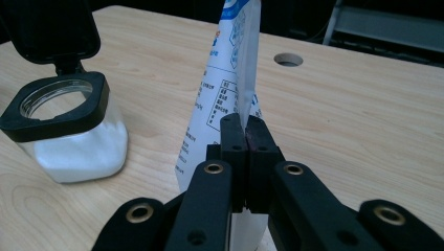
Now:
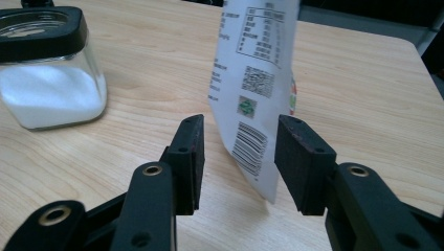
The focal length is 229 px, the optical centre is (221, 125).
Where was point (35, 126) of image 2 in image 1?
[65, 181]
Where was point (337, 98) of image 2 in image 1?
[360, 156]
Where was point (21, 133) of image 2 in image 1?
[54, 186]
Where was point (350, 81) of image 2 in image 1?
[378, 131]
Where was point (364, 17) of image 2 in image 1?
[416, 17]
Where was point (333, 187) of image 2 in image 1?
on the gripper
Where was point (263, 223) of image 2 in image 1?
out of view
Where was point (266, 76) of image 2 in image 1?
hidden
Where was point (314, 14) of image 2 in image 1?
[355, 15]
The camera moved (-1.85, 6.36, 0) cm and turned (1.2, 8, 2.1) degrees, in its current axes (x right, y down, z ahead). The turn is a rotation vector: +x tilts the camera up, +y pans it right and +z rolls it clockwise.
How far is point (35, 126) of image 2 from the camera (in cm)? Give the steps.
In image 1: (65, 181)
Lens distortion: small
Corrected for the turn = (65, 181) rotated by (-1.2, -8, -2.1) degrees = (14, 200)
Parallax in y = 200 - 126 = 74 px
Pixels from centre = 200 - 125 = 75 px
Depth = (focal length * move down - pixels from centre * move ahead) / parallax = (229 * 6.36 - 75 * 0) / 74 = (1456.44 - 0) / 74 = 1456.44 / 74 = 19.7 cm
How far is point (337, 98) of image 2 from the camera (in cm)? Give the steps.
In image 1: (360, 156)
Lens distortion: small
Corrected for the turn = (360, 156) rotated by (-1.2, -8, -2.1) degrees = (321, 154)
Parallax in y = 154 - 98 = 56 px
Pixels from centre = 154 - 125 = 29 px
Depth = (focal length * move down - pixels from centre * move ahead) / parallax = (229 * 6.36 - 29 * 0) / 56 = (1456.44 - 0) / 56 = 1456.44 / 56 = 26.0 cm
